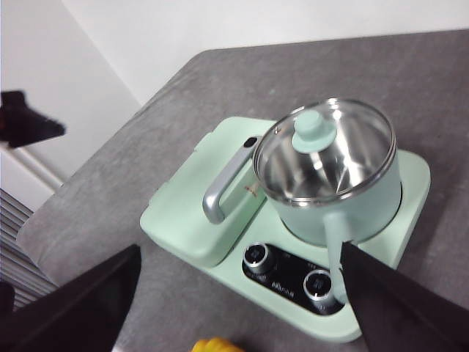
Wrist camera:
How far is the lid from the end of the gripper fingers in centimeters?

27.2cm

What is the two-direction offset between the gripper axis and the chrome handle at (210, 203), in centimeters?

left: 3.8cm, down: 11.4cm

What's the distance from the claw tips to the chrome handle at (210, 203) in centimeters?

30.1cm

